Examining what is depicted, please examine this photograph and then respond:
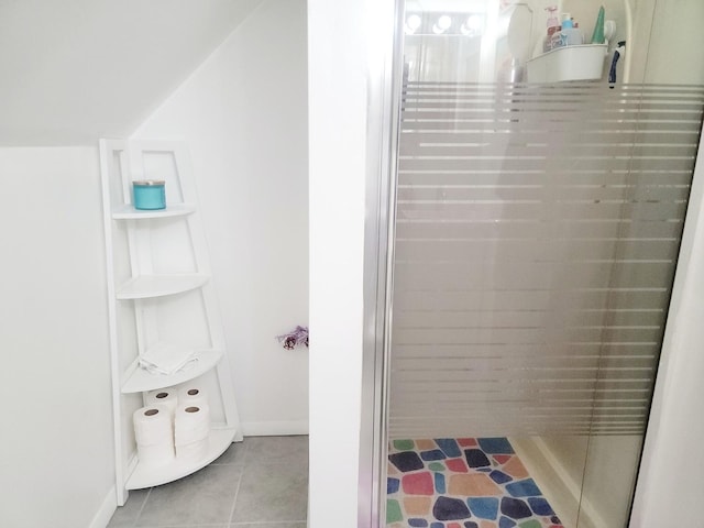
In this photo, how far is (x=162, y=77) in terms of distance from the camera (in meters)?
1.65

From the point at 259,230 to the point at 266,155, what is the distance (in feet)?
1.06

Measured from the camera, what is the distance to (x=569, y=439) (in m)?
1.35

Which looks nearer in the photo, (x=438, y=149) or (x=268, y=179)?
(x=438, y=149)

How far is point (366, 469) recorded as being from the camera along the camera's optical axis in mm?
1295

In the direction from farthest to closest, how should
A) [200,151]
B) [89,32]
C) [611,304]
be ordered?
[200,151]
[611,304]
[89,32]

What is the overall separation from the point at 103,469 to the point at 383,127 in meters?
1.57

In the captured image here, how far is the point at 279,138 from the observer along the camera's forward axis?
1971 mm

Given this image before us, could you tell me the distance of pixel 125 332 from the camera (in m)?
1.90

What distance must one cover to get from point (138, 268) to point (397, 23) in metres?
1.49

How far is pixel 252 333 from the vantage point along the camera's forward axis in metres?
2.16

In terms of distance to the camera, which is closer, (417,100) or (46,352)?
(417,100)

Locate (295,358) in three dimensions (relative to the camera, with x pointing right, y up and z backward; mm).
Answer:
(-265, -440, -2191)

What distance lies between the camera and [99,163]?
1.69 metres

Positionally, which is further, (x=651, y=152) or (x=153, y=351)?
(x=153, y=351)

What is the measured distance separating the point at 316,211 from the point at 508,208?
1.56 feet

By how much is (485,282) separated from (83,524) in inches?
59.2

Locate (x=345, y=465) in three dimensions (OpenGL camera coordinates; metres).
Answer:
(-0.02, -0.55, -1.28)

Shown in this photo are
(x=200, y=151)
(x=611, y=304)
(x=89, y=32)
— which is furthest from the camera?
(x=200, y=151)

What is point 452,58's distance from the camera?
108 cm

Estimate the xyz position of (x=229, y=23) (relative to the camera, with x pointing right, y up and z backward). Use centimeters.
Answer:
(-46, 90, -175)

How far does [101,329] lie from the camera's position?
5.57 feet

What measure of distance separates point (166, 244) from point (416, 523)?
145 cm
